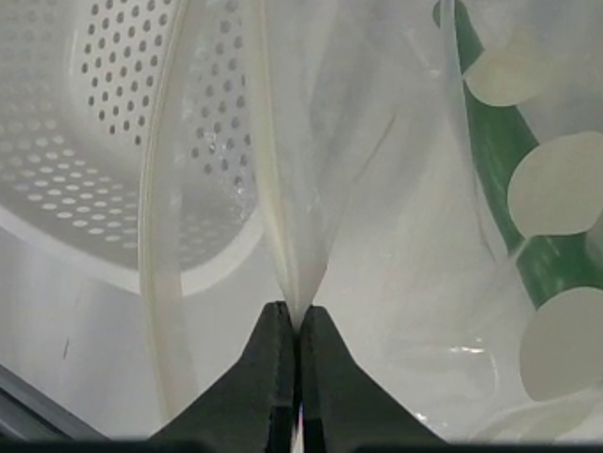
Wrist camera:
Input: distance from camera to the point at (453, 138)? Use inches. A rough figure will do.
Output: Somewhere near 13 in.
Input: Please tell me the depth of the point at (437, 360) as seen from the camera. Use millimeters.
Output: Its depth is about 337 mm.
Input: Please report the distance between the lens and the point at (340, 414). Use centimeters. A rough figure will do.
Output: Its depth is about 9 cm.
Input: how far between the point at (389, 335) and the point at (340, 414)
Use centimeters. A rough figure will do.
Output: Approximately 27 cm.
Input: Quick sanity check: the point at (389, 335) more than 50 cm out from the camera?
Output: No
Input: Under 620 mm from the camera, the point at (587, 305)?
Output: Yes
